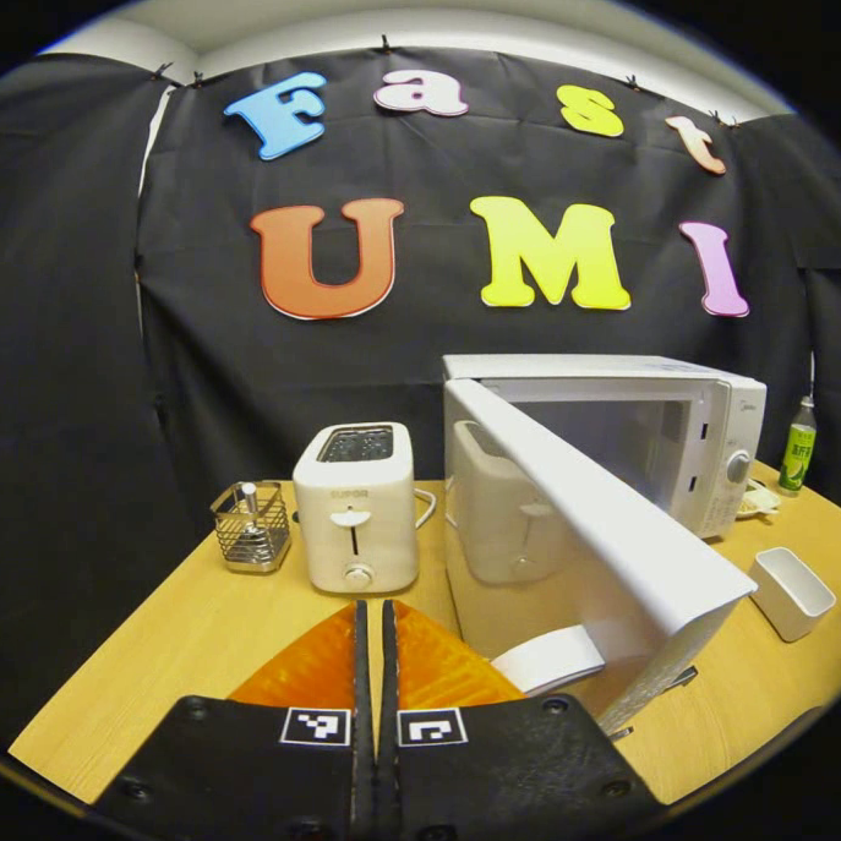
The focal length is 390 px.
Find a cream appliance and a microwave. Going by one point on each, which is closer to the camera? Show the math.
Cream appliance: pixel (355, 465), depth: about 37.2 cm
Microwave: pixel (654, 413), depth: about 42.9 cm
Comparison: 37.2 < 42.9
Closer: cream appliance
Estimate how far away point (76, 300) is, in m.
0.489
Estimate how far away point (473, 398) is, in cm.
28.5
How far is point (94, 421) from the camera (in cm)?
56.3
